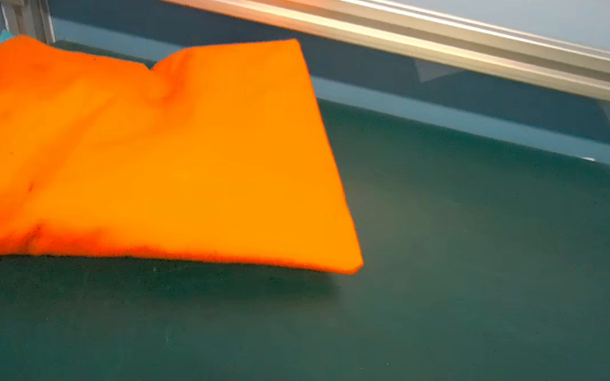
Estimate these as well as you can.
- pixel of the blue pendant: Not in this picture
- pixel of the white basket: Not in view
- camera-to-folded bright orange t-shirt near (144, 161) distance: 192 mm
